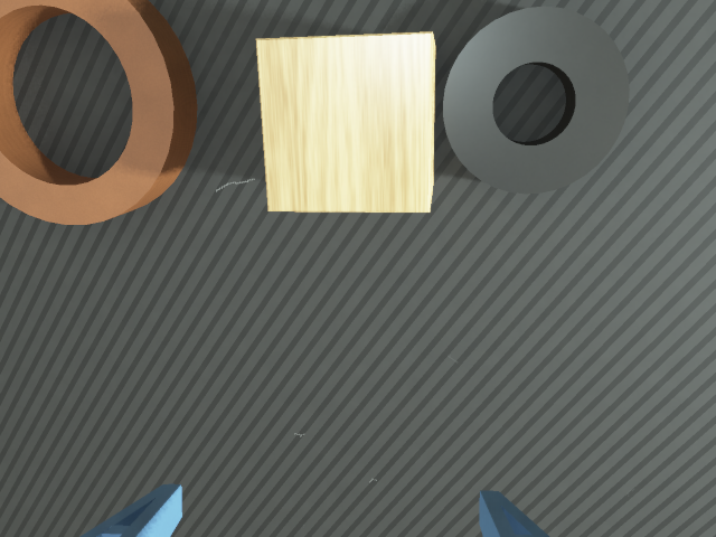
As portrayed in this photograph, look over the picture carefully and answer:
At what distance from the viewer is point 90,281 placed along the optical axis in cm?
29.8

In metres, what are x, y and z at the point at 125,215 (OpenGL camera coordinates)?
(-0.118, 0.027, -0.283)

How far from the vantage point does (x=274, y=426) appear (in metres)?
0.308

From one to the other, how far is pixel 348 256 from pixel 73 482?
0.753ft

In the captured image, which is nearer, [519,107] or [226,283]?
[519,107]

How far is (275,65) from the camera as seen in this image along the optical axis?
0.629 feet

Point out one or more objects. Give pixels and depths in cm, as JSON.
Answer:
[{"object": "cube", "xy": [348, 122], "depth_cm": 19.4}]

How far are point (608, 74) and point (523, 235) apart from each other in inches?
2.98

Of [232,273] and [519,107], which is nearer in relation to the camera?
[519,107]

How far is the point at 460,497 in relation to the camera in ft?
0.995

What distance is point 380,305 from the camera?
27.7cm

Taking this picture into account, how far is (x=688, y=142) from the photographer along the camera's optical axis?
0.234 m

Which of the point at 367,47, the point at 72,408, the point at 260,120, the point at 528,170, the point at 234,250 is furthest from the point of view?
the point at 72,408

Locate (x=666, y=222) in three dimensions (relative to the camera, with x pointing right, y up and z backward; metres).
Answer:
(0.136, 0.020, -0.245)

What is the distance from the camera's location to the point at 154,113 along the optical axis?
0.789 feet

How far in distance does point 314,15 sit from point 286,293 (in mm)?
131

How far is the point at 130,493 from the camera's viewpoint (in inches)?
13.29

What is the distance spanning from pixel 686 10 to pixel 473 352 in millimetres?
171
